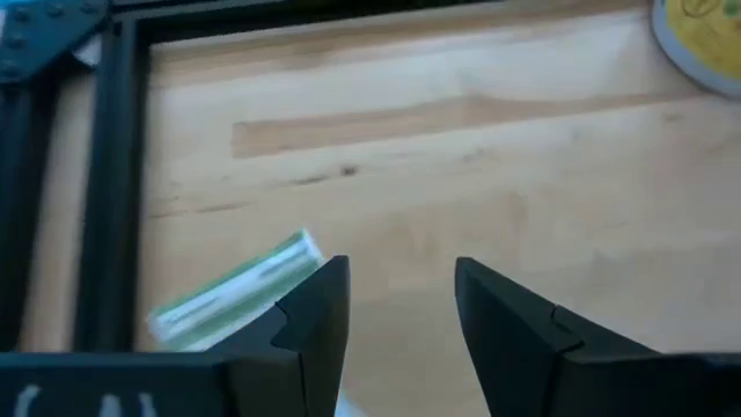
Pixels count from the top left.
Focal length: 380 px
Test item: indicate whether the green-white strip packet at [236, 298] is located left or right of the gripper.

left

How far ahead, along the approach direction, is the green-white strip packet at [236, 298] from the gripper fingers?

Still 75mm.

